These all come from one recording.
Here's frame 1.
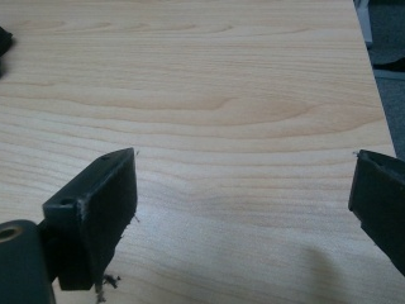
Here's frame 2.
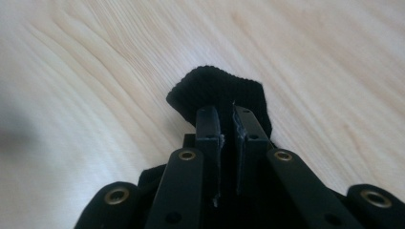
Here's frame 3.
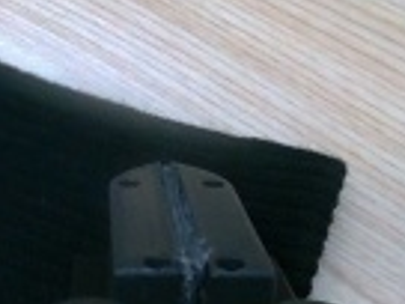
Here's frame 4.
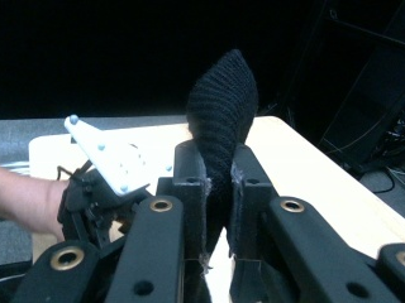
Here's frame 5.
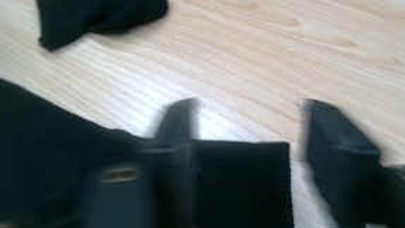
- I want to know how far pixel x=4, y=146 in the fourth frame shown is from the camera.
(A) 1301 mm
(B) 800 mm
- A
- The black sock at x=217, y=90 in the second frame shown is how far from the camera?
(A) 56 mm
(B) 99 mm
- B
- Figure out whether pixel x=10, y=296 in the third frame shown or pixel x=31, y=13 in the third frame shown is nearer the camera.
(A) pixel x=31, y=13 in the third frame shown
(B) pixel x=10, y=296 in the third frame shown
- B
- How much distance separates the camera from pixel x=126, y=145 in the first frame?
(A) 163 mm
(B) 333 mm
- A
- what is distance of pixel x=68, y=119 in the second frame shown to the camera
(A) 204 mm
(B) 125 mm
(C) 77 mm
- B
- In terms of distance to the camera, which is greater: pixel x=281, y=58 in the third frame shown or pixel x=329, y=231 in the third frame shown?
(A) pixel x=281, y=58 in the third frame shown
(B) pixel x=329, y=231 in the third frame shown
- A
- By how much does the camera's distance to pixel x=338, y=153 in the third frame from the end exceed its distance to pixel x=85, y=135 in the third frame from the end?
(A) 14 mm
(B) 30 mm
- B
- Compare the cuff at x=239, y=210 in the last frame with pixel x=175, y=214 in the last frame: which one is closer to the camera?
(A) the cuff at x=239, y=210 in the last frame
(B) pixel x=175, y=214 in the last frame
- B
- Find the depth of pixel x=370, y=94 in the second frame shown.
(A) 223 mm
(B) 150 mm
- B
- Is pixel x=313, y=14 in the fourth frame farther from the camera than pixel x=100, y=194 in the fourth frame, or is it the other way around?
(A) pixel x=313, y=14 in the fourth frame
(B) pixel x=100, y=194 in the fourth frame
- A
